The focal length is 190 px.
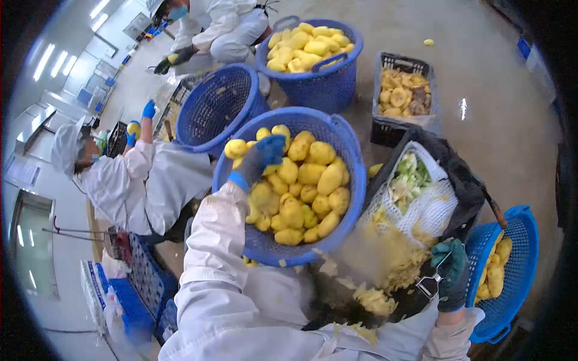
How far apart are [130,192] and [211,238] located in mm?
579

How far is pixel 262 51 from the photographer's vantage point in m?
0.655

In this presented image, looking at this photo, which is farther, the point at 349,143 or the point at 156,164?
the point at 156,164

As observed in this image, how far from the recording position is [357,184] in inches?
16.72

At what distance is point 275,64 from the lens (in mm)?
594

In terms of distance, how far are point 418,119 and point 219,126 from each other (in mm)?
976

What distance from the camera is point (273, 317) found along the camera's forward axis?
1.102 ft

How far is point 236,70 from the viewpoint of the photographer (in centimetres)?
74.0

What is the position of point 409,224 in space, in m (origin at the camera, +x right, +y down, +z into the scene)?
(0.346, 0.113, 0.442)

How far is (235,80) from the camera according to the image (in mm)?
811

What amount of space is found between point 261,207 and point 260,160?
0.239 m

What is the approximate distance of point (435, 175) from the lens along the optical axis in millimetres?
414

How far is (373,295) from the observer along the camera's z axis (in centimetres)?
38.7

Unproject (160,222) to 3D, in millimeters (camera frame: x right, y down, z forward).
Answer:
(-598, 177, 697)

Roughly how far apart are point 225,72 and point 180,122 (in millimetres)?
323

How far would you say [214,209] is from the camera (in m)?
0.324

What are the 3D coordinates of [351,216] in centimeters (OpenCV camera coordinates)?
(15.1, 7.7, 42.8)

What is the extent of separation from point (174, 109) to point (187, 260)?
114.5 cm

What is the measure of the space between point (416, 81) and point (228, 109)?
983mm
